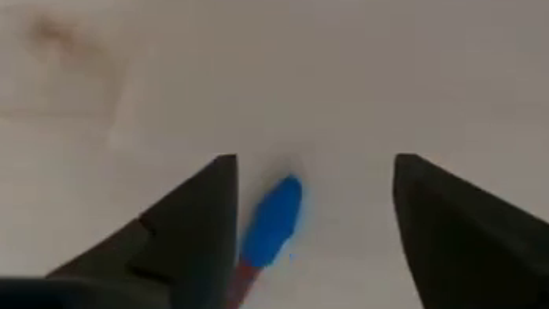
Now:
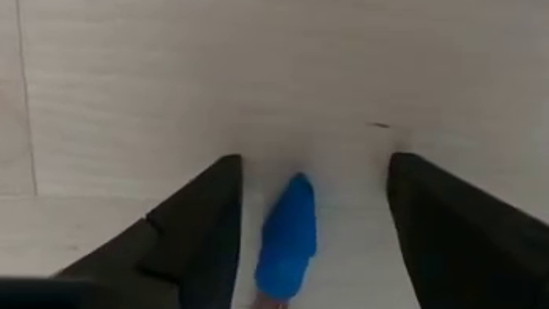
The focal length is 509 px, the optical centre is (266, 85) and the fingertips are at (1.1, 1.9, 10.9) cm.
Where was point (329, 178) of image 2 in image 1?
[315, 178]
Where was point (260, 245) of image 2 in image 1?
[253, 218]
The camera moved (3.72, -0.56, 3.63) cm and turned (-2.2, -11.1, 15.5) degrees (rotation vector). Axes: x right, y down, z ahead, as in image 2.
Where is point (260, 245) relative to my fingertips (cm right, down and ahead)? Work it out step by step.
Same point in image 1: (253, 218)
Lens distortion: small
Without the rotation = (253, 218) rotated by (2.2, 11.1, -15.5) degrees = (385, 185)
Shift in x = 385 − 260 = 125 px
Pixels from centre = 385 − 266 = 119 px
Depth = (focal length × move right − pixels from centre × move ahead) / shift = (509 × 3.72 − 119 × 3.63) / 125 = (1893.48 − 431.97) / 125 = 1461.51 / 125 = 11.7 cm
Right of the camera = (x − centre x) × depth / focal length = (260 − 266) × 11.7 / 509 = -0.1 cm
Down from the camera = (y − centre y) × depth / focal length = (245 − 85) × 11.7 / 509 = 3.7 cm
From the fingertips = (right, down, depth) − fingertips = (-0.1, 3.7, 11.7) − (1.1, 1.9, 10.9) = (-1.2, 1.8, 0.8) cm
Between the fingers? no
